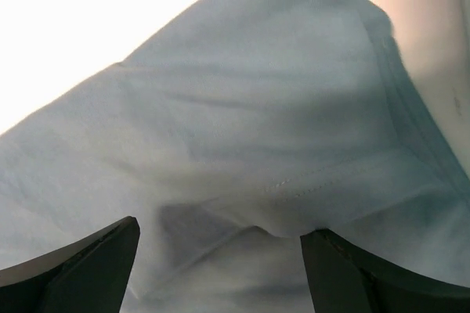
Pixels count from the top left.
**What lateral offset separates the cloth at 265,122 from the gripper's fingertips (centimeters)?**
right: 2.3 cm

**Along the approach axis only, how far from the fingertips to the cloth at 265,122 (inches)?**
about 1.6 in

